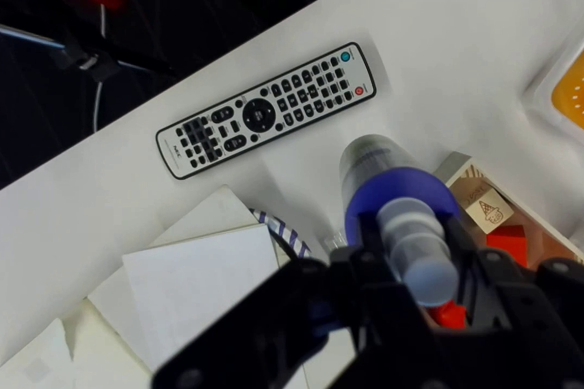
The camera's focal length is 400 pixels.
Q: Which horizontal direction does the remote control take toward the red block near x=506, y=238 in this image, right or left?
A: right
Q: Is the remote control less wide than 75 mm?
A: yes
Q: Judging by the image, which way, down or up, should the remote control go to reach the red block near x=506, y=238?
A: down
